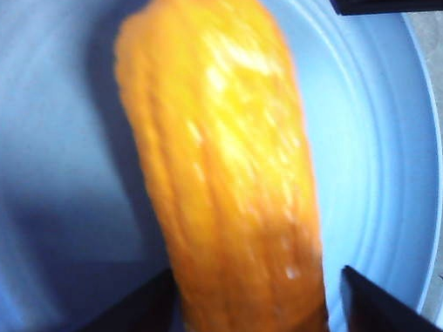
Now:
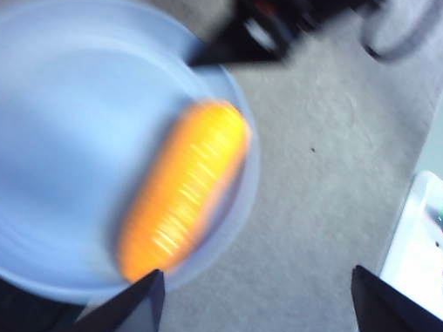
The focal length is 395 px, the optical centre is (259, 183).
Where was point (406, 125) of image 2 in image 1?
out of view
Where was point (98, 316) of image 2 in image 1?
on the gripper
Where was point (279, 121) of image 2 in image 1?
hidden
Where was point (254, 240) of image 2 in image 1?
hidden
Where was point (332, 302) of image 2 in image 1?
hidden
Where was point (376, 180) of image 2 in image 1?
out of view
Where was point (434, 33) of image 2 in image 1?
out of view
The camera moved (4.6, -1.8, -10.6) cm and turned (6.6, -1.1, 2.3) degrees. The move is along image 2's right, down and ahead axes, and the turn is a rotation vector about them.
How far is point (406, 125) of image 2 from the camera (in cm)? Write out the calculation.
Match in image 1: out of view, so can't triangulate
Estimated depth ~ 49.3 cm
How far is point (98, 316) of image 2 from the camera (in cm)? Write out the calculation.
Match in image 1: it moves with the camera, so can't triangulate
Estimated depth ~ 9.1 cm
